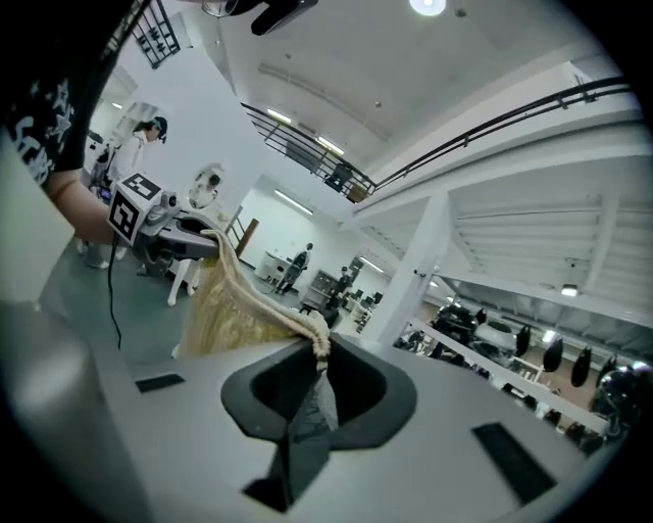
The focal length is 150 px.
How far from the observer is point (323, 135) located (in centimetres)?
524.0

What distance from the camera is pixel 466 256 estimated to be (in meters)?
2.12

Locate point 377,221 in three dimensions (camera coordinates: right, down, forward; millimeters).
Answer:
(903, -676, 2769)

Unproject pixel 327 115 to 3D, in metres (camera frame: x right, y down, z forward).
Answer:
(-0.057, -4.964, 4.297)

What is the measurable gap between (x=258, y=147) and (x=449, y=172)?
2.27 meters

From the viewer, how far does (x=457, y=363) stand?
98.6 centimetres

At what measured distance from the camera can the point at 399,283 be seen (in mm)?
1268

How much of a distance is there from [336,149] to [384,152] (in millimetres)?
1921

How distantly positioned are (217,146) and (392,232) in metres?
3.57

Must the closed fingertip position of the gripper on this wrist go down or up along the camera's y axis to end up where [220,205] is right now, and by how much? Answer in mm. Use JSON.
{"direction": "up", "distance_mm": 667}

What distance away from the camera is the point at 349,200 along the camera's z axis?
3.57 metres

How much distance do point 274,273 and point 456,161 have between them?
4316 millimetres

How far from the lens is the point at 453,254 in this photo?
2.32m

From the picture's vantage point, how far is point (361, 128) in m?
4.21

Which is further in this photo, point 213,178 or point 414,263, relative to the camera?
point 213,178

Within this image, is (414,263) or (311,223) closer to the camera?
(414,263)

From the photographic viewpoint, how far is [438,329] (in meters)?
0.89

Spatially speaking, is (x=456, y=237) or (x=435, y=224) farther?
(x=456, y=237)

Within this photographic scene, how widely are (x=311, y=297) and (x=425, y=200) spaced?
13.009 ft

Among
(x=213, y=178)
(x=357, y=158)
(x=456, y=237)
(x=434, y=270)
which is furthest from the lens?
(x=357, y=158)

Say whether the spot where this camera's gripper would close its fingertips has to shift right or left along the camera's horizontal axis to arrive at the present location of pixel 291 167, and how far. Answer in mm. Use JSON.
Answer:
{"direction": "left", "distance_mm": 860}

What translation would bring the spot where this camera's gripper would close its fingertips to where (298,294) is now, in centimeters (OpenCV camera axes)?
(-91.4, 108.7, 447.7)

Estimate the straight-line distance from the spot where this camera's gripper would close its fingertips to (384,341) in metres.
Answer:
1.31

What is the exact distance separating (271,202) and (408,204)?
12.081ft

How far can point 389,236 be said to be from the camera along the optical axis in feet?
12.11

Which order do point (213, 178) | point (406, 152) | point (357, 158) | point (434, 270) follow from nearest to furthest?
point (434, 270)
point (213, 178)
point (406, 152)
point (357, 158)

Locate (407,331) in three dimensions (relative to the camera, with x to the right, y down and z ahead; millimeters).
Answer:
(666, 625, 1147)
